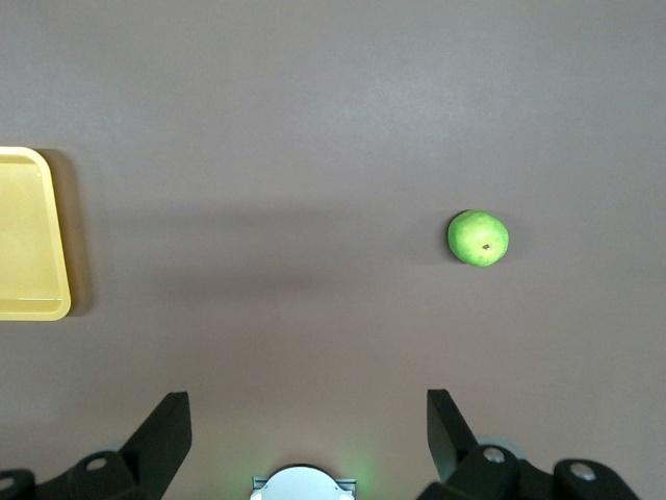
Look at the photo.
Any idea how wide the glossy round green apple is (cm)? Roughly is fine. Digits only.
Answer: 8
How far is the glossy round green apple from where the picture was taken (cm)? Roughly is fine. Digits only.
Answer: 54
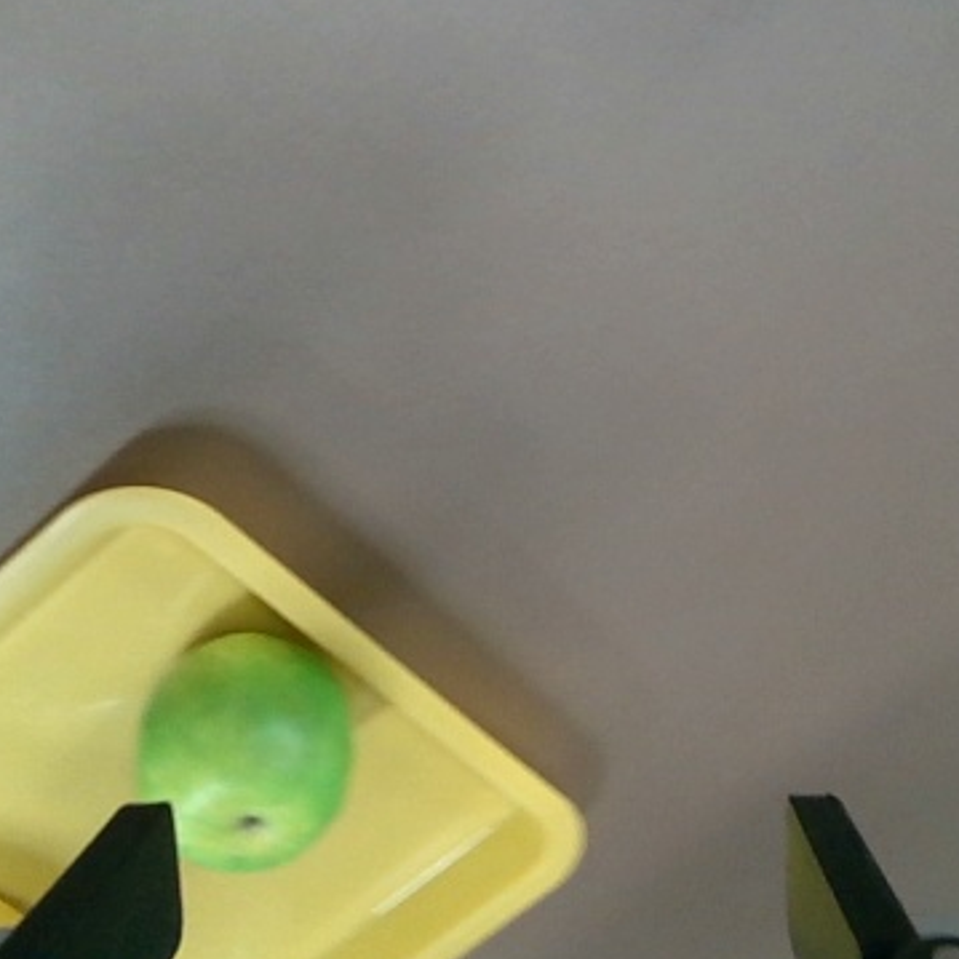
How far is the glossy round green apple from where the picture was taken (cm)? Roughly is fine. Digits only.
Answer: 35
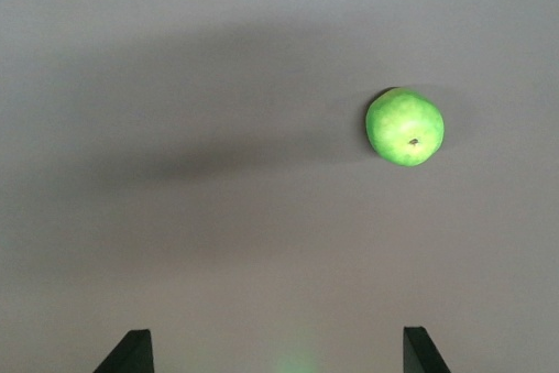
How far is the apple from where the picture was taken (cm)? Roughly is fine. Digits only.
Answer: 42
